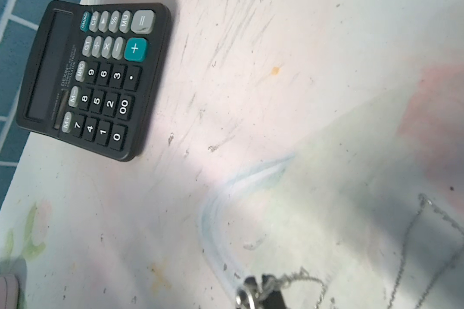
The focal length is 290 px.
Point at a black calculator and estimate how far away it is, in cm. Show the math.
Position in the image: (96, 58)
Endpoints: (74, 144), (109, 4)
Apparent span = sqrt((109 - 74)^2 + (144 - 4)^2) = 144 px
Physical span: about 11.8 cm
Depth = focal length * physical span / apparent span = 290 * 11.8 / 144 = 23.8 cm
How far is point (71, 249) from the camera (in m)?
0.258
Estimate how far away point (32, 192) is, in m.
0.326
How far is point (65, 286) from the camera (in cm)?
25.3
